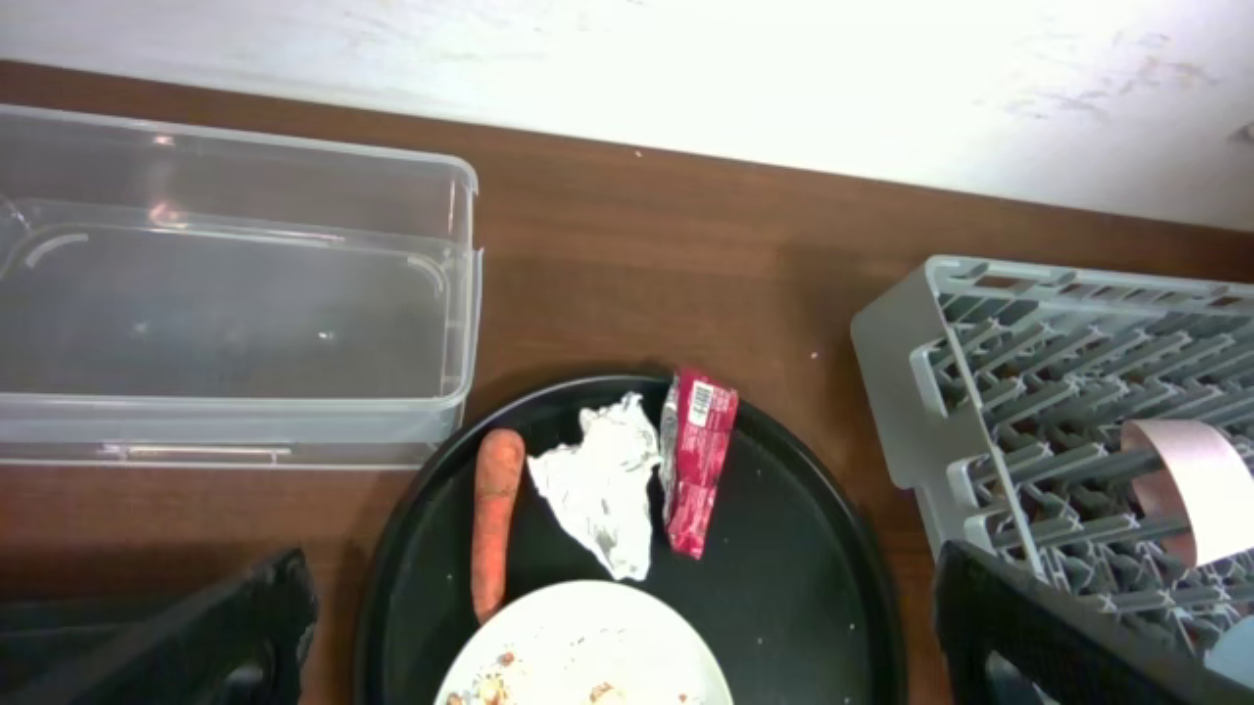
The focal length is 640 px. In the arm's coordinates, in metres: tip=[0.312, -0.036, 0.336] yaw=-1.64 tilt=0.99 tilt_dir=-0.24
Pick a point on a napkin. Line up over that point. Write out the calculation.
Napkin: pixel (610, 514)
Spot straight below the gripper: (485, 676)
Error right in the picture ≈ 0.072 m
Error up in the picture ≈ 0.102 m
Picture right, in the arm's axes = (cos(yaw), sin(yaw)) = (cos(-1.64), sin(-1.64)) = (-0.069, -0.998)
Picture up, in the arm's axes = (-sin(yaw), cos(yaw)) = (0.998, -0.069)
Move = error right × picture right + error up × picture up = 0.072 × (-0.069, -0.998) + 0.102 × (0.998, -0.069) = (0.097, -0.079) m
New position = tip + move = (0.312, -0.036) + (0.097, -0.079) = (0.409, -0.115) m
Length of the move = √(0.097² + (-0.079)²) = 0.125 m
Lined up to begin with (within 0.02 m)? 0.125 ≥ 0.02, so no
